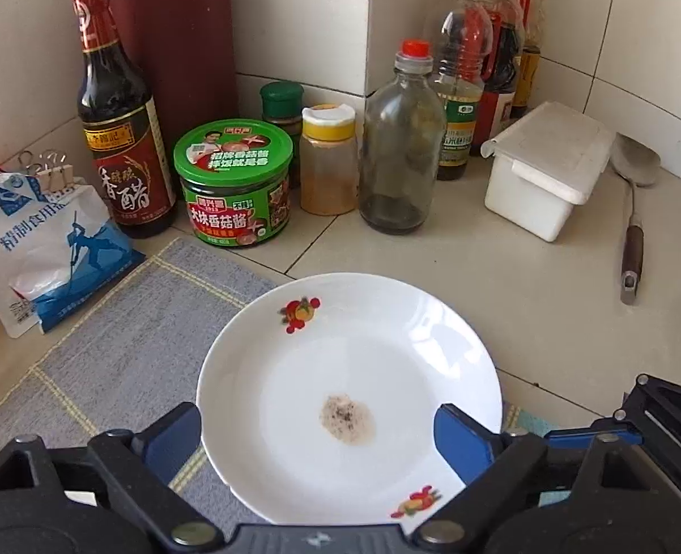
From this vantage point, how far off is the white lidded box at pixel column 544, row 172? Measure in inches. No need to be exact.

Around 14 inches

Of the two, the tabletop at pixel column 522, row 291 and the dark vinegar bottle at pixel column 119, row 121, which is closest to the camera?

The dark vinegar bottle

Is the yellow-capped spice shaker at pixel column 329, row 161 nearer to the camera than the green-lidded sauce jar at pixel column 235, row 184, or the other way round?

The green-lidded sauce jar

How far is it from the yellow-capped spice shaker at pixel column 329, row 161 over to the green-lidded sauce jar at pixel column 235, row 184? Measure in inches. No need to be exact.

Around 4 inches

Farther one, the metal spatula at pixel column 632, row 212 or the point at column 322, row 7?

The metal spatula at pixel column 632, row 212

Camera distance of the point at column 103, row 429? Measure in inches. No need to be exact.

Around 9 inches

